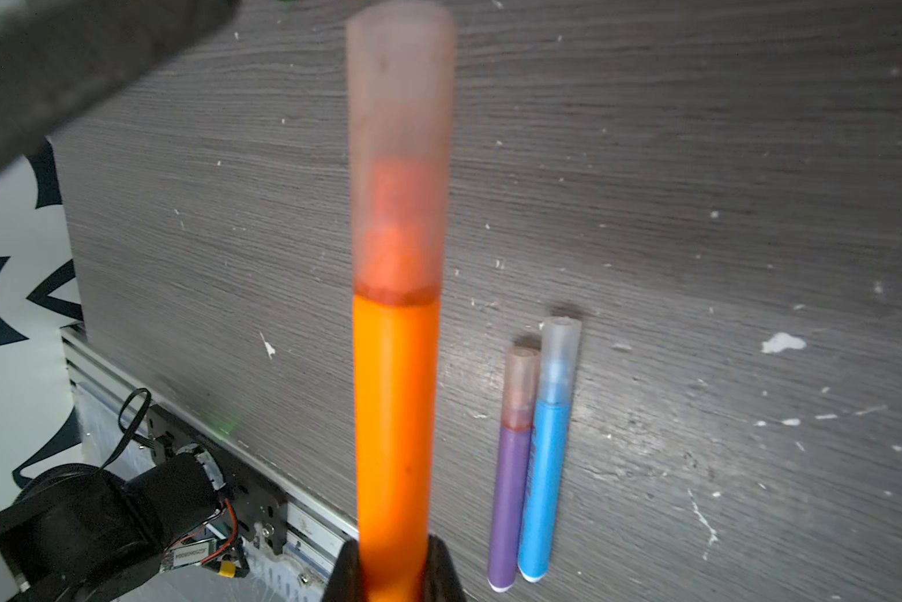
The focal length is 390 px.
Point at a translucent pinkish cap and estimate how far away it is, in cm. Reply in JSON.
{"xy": [522, 358], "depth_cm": 18.1}
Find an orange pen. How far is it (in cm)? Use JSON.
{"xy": [395, 207], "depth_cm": 5.6}
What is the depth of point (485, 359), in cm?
20.5
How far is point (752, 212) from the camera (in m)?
0.14
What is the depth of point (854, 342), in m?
0.13
